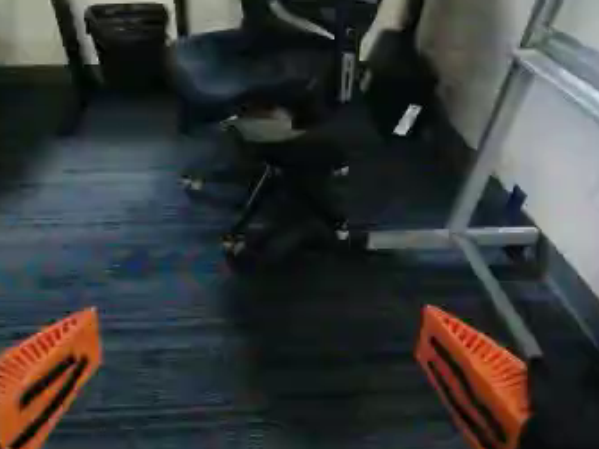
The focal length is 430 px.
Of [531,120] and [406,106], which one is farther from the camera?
[406,106]

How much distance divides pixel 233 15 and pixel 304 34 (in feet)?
3.385

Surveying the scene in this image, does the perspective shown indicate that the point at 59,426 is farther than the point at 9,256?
No

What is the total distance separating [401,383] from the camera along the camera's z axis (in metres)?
1.055

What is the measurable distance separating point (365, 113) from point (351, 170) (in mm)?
523

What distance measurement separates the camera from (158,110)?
198.2 cm

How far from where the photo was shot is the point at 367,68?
2278 millimetres

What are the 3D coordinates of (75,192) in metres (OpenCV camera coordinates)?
(-0.826, -0.119, 1.483)

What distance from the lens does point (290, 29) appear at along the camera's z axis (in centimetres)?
132.0

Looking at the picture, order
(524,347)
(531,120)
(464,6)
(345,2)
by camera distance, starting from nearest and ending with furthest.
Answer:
1. (345,2)
2. (524,347)
3. (531,120)
4. (464,6)

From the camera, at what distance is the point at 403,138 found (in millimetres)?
1951

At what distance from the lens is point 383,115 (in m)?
2.024

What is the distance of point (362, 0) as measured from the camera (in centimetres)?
87.6

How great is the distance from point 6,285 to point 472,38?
6.124 ft

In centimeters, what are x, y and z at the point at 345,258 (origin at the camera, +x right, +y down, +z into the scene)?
(13.9, 10.6, 134.9)

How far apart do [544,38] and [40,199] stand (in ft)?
5.103

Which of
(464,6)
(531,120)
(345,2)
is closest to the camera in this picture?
(345,2)

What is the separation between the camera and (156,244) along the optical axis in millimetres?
1323

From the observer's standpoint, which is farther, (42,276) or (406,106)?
(406,106)

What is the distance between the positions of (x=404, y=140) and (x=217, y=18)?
3.707 feet

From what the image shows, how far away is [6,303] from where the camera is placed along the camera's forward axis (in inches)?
43.40

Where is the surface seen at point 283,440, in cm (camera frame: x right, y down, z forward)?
(-3.8, 46.9, 92.3)

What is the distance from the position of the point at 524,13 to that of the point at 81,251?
162.1 cm
